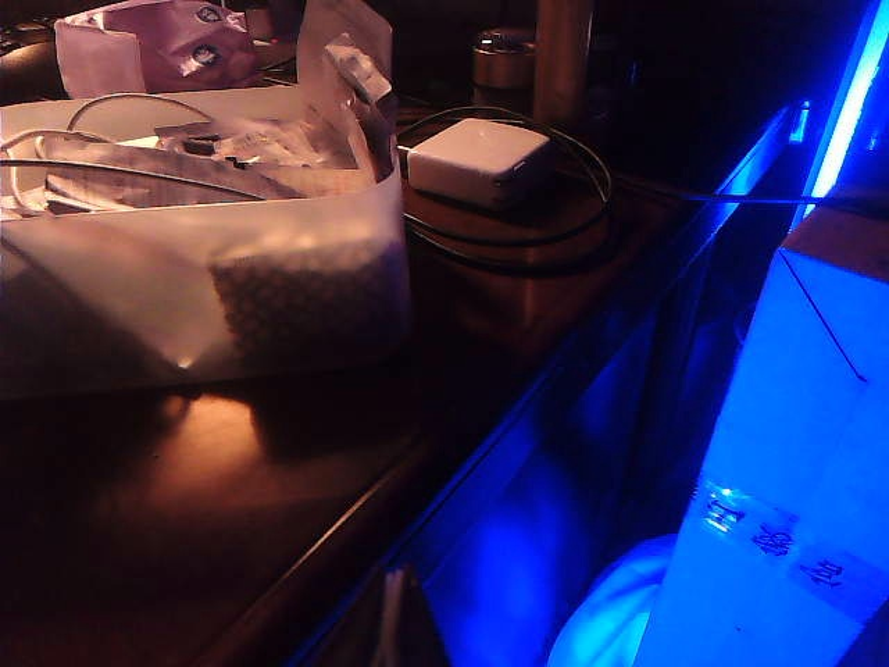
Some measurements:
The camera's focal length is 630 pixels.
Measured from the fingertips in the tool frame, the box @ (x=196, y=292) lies 3.9 inches to the left, 1.5 inches down and 6.4 inches forward.
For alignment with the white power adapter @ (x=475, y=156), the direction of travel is right.
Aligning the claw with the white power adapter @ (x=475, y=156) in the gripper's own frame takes 0.7 inches to the right and 1.4 inches down.
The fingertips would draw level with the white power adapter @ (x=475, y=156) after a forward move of 13.8 inches.
